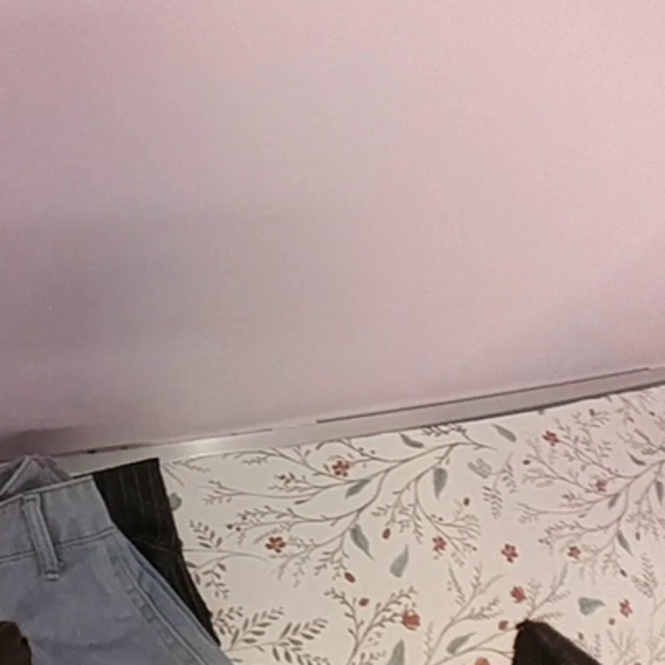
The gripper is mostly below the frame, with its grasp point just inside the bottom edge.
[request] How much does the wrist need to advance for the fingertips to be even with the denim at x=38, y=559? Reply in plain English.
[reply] The denim at x=38, y=559 lies ahead of the gripper tips, along the gripper axis, by 190 mm.
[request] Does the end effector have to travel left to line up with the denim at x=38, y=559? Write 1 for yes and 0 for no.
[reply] 1
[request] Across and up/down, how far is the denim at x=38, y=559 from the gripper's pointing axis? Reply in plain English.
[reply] The alignment correction needed for the denim at x=38, y=559 in the end effector's frame is 153 mm left and 169 mm down.
